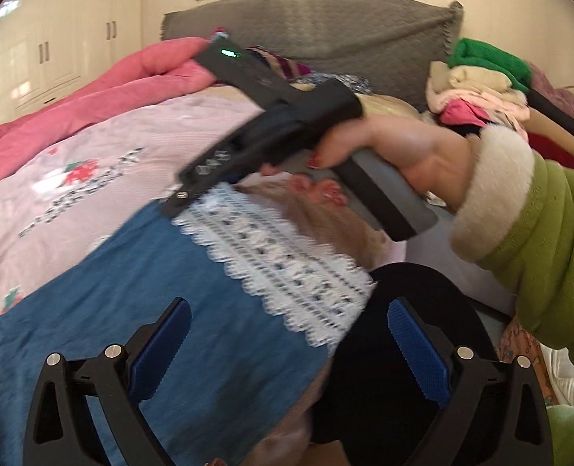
> Quick sanity check: the point at (250, 133) more than 6cm out from the camera?
yes
> Please compute the straight-line distance between the point at (276, 435) and the point at (330, 59). Measure in cm. Number only.
137.9
> What is the true 3D distance from the point at (250, 133) to the point at (137, 173)? Measure in cm. Number only.
30.1
> Does the point at (111, 148) appear deeper in the image than the point at (137, 173)?
yes
> how far apart the point at (266, 95) and the point at (111, 148)
Measure in cm. Number only.
47.5
> Checking: how far is the point at (94, 183) from my camera right now? Measure in cm. Number only.
32.5
